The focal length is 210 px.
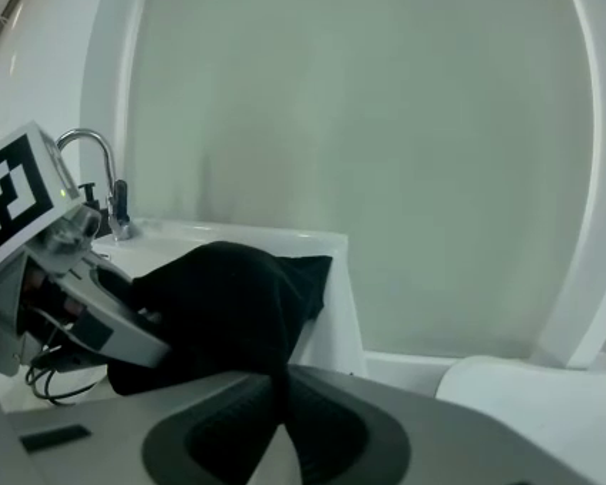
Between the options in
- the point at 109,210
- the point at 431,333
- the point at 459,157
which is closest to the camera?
the point at 109,210

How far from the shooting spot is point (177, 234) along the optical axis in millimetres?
428

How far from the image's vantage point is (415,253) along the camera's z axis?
53.2 centimetres

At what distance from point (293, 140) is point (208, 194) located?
0.897 feet

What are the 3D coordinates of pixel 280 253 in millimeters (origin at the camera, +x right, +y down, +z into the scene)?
(-44, 21, 414)

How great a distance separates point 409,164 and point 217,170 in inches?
19.31

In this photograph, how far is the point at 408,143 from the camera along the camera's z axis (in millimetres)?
473

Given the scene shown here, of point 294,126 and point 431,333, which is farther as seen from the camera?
point 431,333

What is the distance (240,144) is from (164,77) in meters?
0.36

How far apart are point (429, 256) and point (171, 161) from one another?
2.531 feet

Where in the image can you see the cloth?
(231,308)

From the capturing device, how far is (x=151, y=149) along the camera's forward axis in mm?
556

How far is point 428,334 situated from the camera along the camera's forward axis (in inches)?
22.87

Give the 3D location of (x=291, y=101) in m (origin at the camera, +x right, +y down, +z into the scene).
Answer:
(-0.021, -0.346, 0.483)

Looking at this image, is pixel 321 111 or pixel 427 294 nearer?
pixel 321 111

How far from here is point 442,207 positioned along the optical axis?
0.50 metres

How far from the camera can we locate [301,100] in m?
0.48

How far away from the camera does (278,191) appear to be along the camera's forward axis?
1.776 ft
